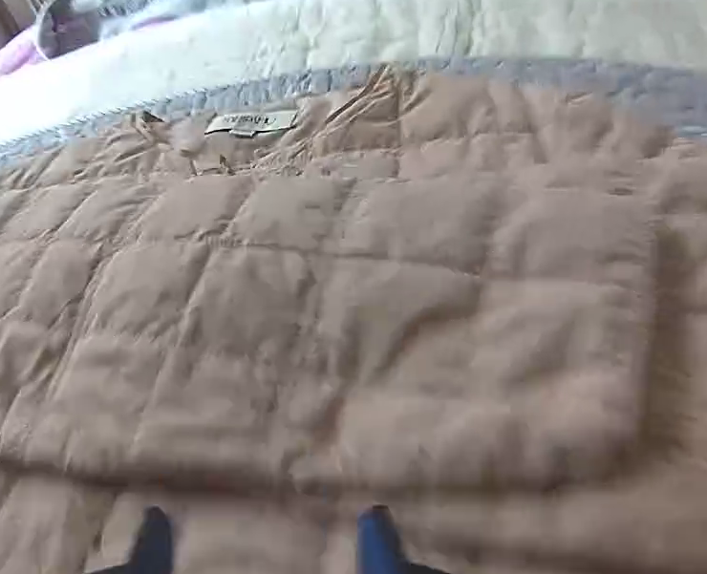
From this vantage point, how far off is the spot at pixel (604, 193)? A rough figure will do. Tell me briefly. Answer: About 9 inches.
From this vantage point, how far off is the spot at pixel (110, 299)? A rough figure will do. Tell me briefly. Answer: About 10 inches.
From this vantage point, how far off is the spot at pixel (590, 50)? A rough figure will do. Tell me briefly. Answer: About 15 inches.
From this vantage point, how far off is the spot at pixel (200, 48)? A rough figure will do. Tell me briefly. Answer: About 21 inches.
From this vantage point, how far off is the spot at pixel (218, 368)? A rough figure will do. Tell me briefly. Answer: About 9 inches.
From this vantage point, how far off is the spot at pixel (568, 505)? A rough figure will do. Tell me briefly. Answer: About 7 inches.
